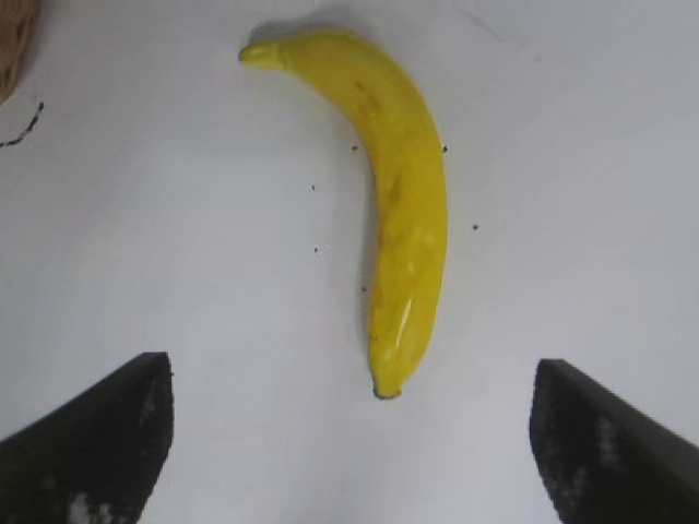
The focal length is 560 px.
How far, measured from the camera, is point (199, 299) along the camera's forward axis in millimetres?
304

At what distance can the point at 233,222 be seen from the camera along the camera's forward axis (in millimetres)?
301

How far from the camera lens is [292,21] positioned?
0.970 ft

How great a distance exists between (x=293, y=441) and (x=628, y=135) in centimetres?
23.9

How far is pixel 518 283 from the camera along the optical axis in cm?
29.6

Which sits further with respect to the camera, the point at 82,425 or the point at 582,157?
the point at 582,157

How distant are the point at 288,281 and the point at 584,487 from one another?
217mm

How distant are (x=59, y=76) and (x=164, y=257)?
0.111 metres

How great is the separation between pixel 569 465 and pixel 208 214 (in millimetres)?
238

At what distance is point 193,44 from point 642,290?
0.880 ft

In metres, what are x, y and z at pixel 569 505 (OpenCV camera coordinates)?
(0.040, 0.048, 0.105)

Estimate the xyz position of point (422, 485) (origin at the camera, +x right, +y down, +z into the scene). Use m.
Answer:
(0.037, 0.127, 0.304)

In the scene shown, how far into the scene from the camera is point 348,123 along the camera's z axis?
0.297m

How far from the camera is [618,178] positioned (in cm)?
29.2

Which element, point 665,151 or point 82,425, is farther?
point 665,151

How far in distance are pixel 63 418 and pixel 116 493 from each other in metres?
0.018

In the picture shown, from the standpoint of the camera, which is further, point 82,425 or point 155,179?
point 155,179

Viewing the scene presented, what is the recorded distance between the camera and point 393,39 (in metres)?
0.295

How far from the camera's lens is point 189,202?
302 mm

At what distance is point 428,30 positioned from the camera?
11.59 inches

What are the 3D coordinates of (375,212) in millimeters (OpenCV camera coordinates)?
(12, -20, 297)
